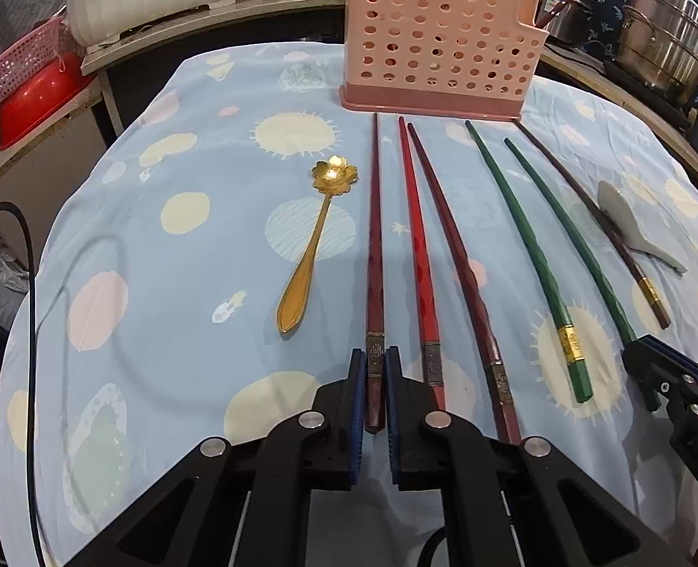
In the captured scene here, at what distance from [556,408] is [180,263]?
7.71 inches

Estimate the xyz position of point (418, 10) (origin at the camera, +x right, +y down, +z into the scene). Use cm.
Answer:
(4.8, -20.8, 17.6)

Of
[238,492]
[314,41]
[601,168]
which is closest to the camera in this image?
[238,492]

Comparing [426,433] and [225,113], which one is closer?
[426,433]

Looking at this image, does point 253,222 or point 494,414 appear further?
point 253,222

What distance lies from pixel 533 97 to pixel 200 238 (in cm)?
38.3

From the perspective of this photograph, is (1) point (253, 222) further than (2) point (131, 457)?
Yes

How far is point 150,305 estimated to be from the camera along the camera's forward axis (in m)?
0.14

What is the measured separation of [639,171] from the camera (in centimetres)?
24.2

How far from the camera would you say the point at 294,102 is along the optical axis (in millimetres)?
258

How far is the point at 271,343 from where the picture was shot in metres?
0.13

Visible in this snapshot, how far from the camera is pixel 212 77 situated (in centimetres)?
27.4

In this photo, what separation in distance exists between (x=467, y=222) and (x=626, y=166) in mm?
268

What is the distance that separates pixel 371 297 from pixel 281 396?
2.34 inches

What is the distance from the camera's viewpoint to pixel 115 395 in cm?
10.9

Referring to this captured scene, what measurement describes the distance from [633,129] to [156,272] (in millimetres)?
574

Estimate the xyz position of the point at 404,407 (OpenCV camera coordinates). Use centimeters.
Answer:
(1.5, 3.4, 8.3)

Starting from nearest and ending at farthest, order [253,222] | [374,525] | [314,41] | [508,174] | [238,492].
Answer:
[238,492], [374,525], [253,222], [508,174], [314,41]

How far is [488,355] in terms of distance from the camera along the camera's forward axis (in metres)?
0.13

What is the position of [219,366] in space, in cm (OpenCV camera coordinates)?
(-5.5, 3.5, 12.5)

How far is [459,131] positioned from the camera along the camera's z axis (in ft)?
0.78

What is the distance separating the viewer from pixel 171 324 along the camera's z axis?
133mm

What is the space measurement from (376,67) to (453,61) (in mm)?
66
